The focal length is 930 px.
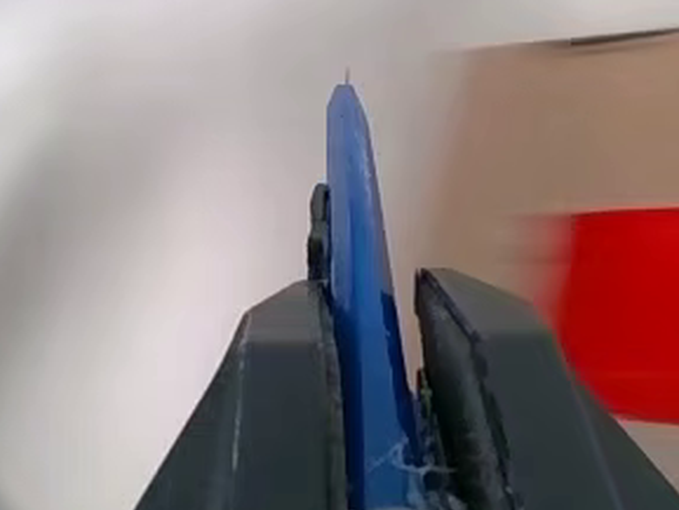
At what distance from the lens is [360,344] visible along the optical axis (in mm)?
81

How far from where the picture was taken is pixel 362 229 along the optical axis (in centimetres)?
9.9

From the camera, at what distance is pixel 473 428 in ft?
0.23

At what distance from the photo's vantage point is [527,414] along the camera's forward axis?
0.07m

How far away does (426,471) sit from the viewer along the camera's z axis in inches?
2.73

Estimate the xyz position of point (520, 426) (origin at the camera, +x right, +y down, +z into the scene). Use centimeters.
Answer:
(1.3, 1.2, 6.8)

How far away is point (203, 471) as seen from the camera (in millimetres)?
66

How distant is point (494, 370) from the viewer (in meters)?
0.07

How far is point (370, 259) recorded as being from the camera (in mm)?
95

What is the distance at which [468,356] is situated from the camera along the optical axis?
75 millimetres

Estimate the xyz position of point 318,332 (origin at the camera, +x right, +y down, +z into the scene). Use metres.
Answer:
(-0.002, 0.006, 0.078)

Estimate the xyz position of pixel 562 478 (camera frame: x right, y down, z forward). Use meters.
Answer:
(0.015, 0.015, 0.065)
